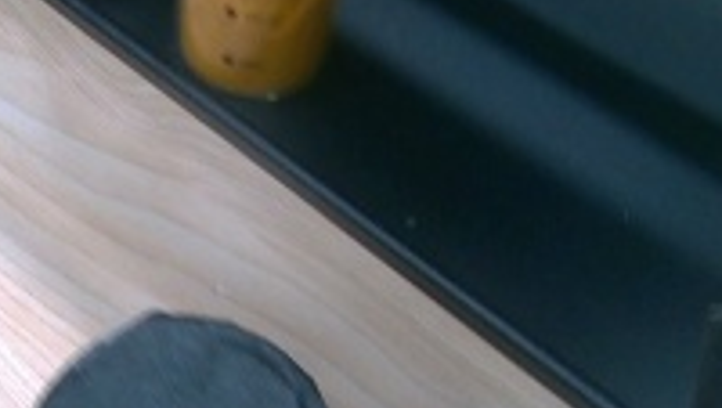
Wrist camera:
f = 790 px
how far is the spot at 438,204 from the spot at 629,207 in real life
A) 66 mm B) 45 mm
A)
Quick one: depth of the spot at 705,95?
A) 322 mm B) 38 mm C) 77 mm D) 158 mm
A)
How long would a straight line from the spot at 705,95 to the spot at 149,377 be?
A) 62 mm B) 261 mm C) 534 mm D) 128 mm
B)
Find the depth of the spot at 629,207.
A) 65 mm B) 288 mm C) 107 mm D) 175 mm
B)
For this image, determine the depth of the spot at 438,204.
A) 529 mm B) 277 mm C) 145 mm D) 76 mm
B)
Of the two, the spot at 146,139 and the spot at 149,377, which is closest to the camera?
A) the spot at 146,139 B) the spot at 149,377
B)
Give the 3D distance separating the spot at 344,297 and the spot at 175,207.
A) 33 mm B) 67 mm
B)
